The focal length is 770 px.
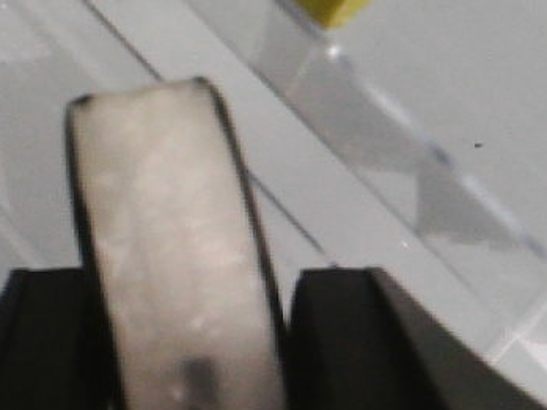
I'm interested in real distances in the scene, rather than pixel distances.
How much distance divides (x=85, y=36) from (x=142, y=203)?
17.3 centimetres

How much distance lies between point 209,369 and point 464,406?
0.031 metres

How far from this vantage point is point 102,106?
103 millimetres

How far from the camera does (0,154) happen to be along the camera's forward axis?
248 millimetres

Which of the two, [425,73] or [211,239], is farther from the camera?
[425,73]

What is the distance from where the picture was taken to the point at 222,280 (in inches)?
3.99

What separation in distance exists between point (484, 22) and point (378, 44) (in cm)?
4.0

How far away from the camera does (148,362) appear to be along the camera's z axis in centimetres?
9.8

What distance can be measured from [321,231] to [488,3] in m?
0.104

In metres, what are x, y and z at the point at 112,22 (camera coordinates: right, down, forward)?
(-0.055, -0.063, 0.259)

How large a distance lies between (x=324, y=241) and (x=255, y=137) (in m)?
0.041

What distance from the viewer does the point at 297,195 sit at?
0.868ft

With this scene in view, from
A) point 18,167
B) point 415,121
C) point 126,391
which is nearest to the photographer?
point 126,391

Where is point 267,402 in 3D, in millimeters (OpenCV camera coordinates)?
(-1, 24, 100)

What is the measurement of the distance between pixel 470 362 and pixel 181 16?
197mm

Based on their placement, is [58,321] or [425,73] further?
[425,73]

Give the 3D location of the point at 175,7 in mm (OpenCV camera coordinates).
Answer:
(-34, -69, 264)

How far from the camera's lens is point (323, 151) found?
0.268m

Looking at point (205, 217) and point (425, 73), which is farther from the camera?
point (425, 73)

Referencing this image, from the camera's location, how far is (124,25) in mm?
260

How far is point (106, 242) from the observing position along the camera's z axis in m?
0.100

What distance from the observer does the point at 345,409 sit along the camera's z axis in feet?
0.293

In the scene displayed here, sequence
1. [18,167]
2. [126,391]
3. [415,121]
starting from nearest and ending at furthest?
[126,391]
[18,167]
[415,121]
